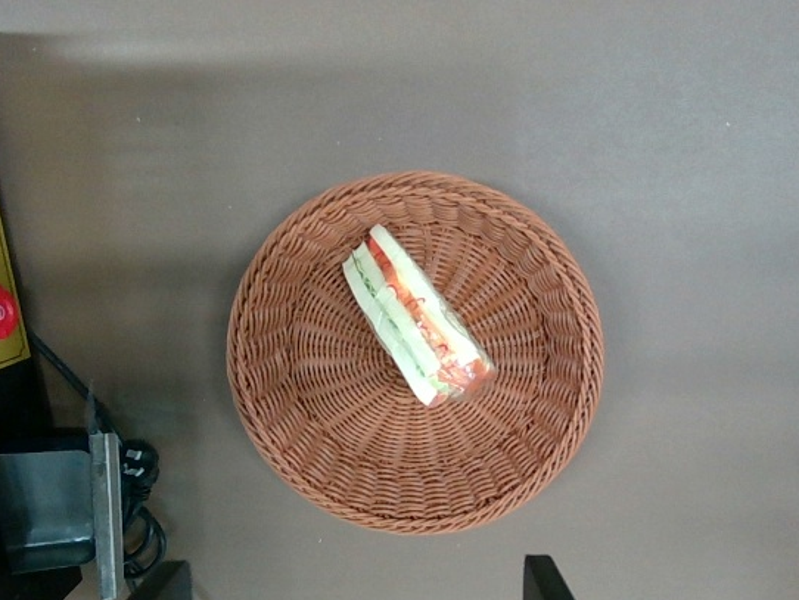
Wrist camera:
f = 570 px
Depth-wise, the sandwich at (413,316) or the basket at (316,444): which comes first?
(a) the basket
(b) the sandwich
b
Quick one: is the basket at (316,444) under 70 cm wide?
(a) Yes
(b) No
a
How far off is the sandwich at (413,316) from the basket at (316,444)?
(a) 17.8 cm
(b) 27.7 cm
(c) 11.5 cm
a
